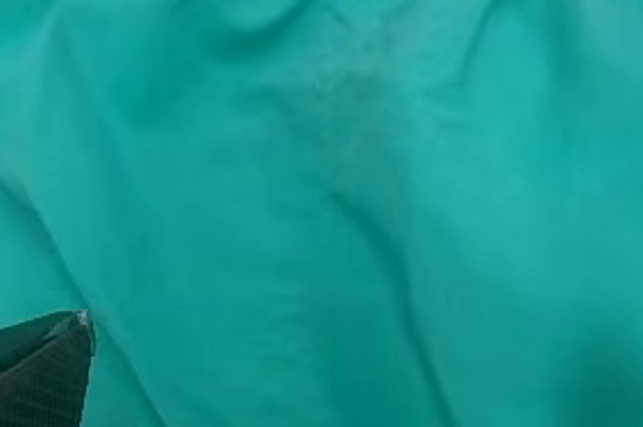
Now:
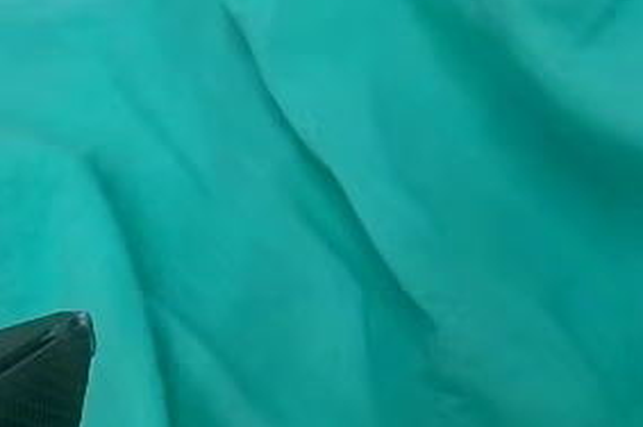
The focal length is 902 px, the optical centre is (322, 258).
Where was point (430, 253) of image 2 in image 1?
out of view
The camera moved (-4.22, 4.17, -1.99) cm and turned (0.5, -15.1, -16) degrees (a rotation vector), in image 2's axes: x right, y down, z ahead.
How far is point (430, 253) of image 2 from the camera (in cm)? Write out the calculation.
Same point in image 1: out of view, so can't triangulate
Depth ≈ 17.6 cm
